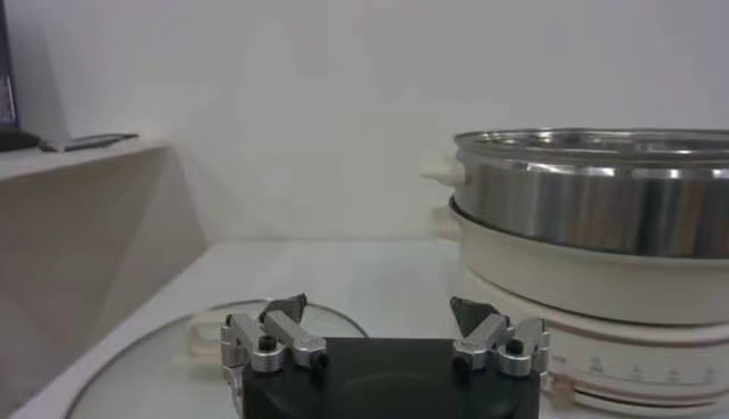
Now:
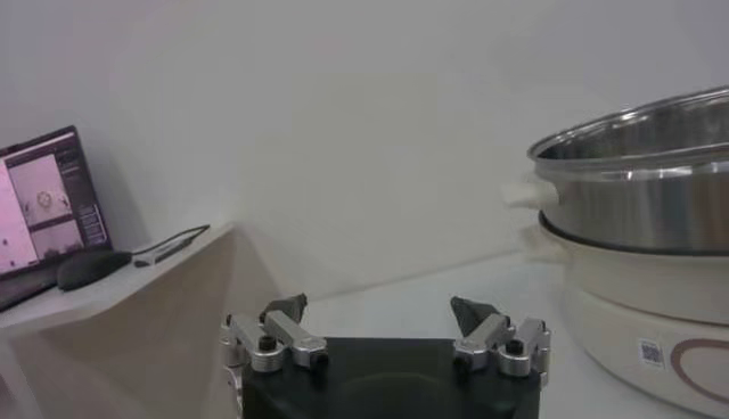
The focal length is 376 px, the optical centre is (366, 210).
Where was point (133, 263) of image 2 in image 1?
[39, 147]
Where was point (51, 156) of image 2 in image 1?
out of view
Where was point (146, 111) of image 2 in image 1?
out of view
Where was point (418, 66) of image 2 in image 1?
[390, 36]
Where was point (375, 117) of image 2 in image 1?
[336, 74]
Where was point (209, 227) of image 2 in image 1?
[136, 136]
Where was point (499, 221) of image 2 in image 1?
[426, 205]
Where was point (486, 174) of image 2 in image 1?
[426, 158]
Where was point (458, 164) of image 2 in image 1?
[403, 142]
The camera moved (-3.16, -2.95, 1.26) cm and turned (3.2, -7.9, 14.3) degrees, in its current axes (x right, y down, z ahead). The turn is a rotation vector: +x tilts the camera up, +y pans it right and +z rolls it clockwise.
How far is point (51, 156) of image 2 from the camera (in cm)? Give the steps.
Match in image 1: out of view, so can't triangulate
Depth ≈ 70.9 cm
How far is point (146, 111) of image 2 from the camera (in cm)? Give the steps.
Match in image 1: out of view, so can't triangulate
Depth ≈ 72.1 cm
